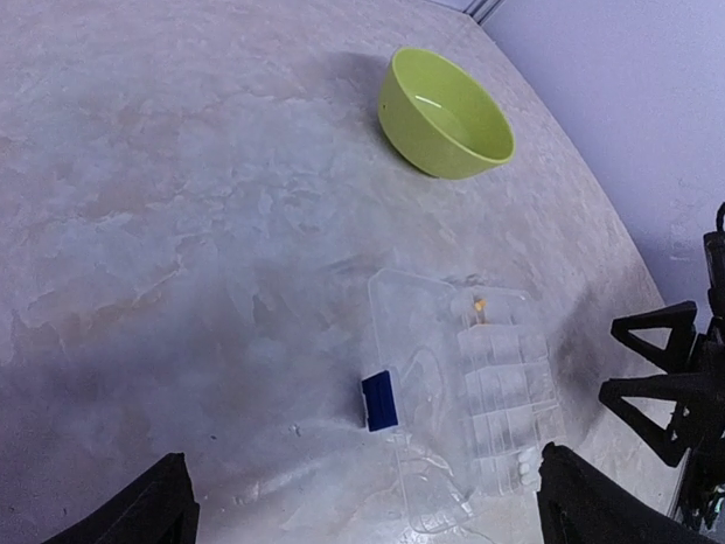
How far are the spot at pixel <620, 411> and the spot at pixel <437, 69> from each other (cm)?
28.9
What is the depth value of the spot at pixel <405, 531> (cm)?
17.0
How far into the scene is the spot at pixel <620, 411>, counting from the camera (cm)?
22.9
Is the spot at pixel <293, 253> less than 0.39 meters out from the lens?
Yes.
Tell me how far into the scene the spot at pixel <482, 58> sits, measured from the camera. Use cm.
49.9
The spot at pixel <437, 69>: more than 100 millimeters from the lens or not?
Yes.
